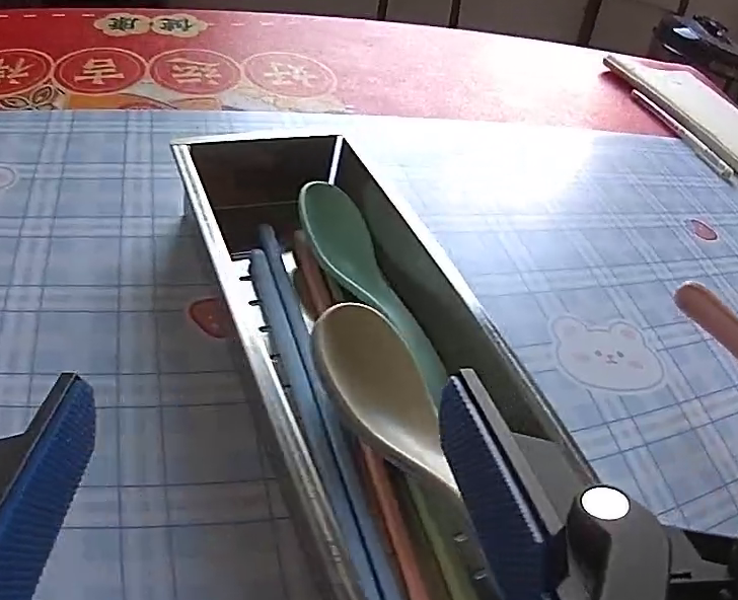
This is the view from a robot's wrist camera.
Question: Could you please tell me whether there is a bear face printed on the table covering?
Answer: Yes, there is.

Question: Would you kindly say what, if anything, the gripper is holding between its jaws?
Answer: The gripper's jaws are open and there is nothing held between them.

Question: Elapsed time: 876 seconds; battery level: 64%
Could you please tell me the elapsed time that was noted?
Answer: 876 seconds

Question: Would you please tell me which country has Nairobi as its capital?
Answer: Nairobi is the capital of Kenya.

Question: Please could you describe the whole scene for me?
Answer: An open gripper is positioned over a table with a blue plaid covering, and a red covering with Chinese characters lies towards the back. A long metal container in the middle holds spoons and several slender coloured sticks. Bright light reflects off the table on the right.

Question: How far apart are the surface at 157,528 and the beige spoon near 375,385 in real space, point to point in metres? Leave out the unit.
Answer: 0.091

